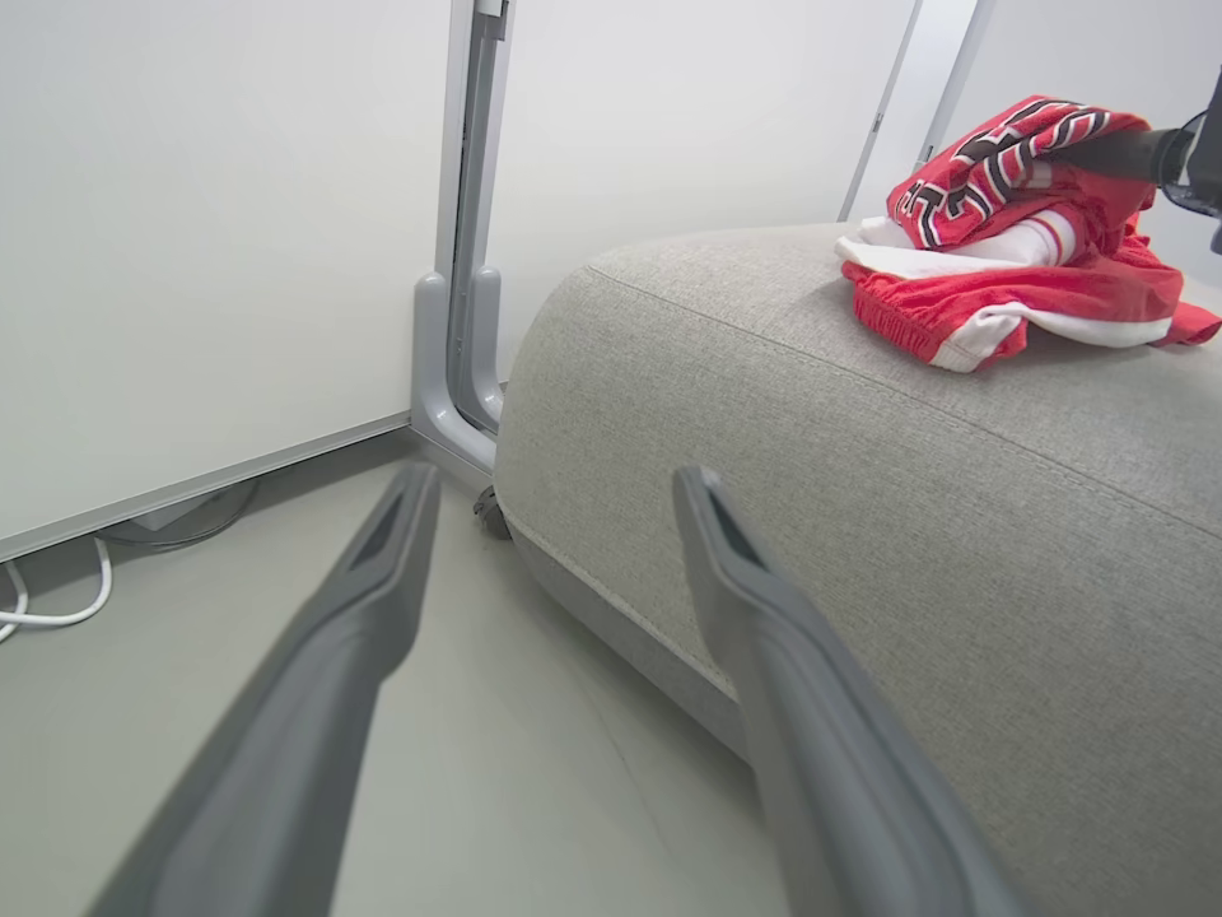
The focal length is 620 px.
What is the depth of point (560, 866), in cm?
40.2
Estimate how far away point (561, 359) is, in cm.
44.1
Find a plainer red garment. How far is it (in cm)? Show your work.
Pixel: (1016, 250)
Edge pixels: (841, 253), (1135, 217)
Span in the image = √((1135 - 841)² + (253 - 217)²) = 296 px
Real span ≈ 15.5 cm
Depth = focal length · real span / span in the image = 620 · 15.5 / 296 = 32.5 cm
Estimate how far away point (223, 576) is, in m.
0.564
